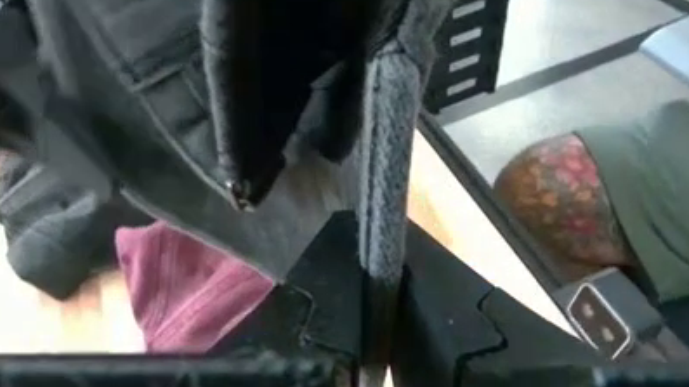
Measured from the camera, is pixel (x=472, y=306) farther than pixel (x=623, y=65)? no
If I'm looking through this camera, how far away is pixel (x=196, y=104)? approx. 14 centimetres
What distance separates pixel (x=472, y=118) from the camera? approx. 173 centimetres
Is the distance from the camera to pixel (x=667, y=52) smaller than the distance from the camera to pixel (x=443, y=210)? no
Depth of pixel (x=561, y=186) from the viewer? approx. 74 centimetres
